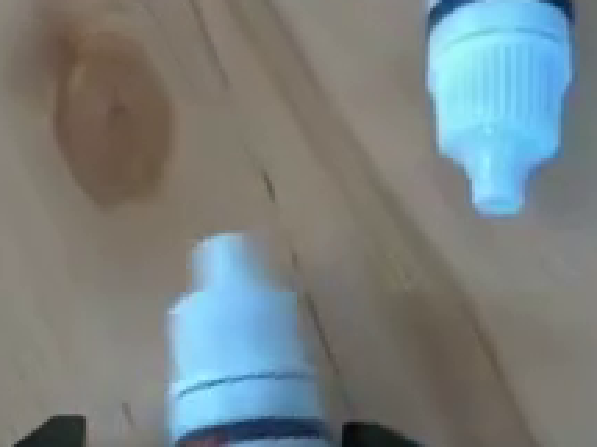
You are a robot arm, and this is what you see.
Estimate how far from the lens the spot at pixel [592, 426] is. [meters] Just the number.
0.115
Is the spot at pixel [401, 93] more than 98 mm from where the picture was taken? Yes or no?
Yes
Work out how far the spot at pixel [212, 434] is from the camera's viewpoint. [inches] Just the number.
3.7
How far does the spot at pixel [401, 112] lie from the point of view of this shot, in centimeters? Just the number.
13.3
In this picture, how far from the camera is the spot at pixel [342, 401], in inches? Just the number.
4.5
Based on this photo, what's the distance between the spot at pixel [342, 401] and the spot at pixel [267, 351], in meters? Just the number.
0.018
